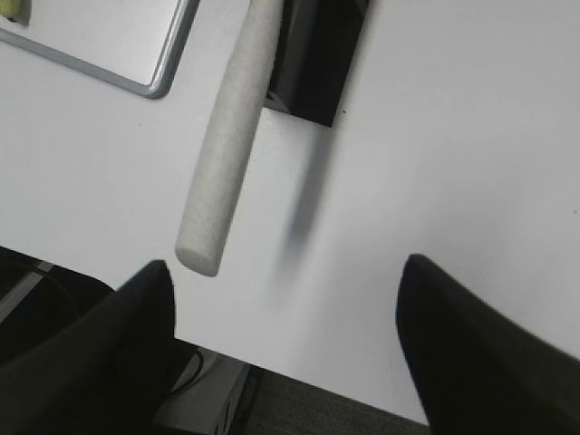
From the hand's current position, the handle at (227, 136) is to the left.
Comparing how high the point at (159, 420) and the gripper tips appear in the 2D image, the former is lower.
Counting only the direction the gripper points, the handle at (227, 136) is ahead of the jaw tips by 72 millimeters.
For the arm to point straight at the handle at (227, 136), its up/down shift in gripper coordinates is 24 millimeters up.
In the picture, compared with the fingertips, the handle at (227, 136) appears higher.
